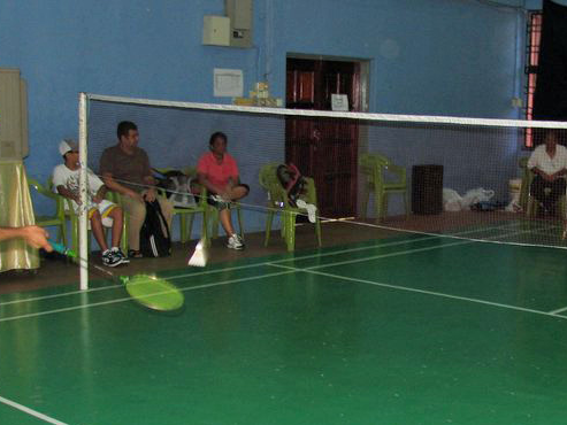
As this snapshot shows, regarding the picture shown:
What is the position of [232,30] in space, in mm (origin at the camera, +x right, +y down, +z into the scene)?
(-666, -2396, 12059)

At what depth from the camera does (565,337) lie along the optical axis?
710 cm

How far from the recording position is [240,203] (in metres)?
12.4

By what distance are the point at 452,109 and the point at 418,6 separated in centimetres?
209

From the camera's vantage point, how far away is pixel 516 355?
6551mm

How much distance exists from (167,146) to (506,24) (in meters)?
8.50

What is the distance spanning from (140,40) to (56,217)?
2.70 metres

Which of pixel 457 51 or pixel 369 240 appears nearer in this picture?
pixel 369 240

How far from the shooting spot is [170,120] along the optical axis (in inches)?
462

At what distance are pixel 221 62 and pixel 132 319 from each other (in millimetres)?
5633

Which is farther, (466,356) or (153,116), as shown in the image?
(153,116)

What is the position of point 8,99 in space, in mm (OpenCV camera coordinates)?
(-2668, -1100, 8816)

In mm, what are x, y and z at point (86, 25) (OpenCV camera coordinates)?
(-2293, -2180, 10631)

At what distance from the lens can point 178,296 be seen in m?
8.17

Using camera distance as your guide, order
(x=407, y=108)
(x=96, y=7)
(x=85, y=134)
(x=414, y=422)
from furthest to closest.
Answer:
(x=407, y=108) → (x=96, y=7) → (x=85, y=134) → (x=414, y=422)

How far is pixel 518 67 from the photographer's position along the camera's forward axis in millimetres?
17893

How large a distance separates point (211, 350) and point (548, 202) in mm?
8846

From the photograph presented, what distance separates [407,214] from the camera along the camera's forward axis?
14.7 meters

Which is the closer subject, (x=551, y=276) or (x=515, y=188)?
(x=551, y=276)

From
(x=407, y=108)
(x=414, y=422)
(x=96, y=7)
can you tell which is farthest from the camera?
(x=407, y=108)

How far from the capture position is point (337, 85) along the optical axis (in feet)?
47.3

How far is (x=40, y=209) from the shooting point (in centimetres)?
1025

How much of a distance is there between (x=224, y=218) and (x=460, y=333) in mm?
4613
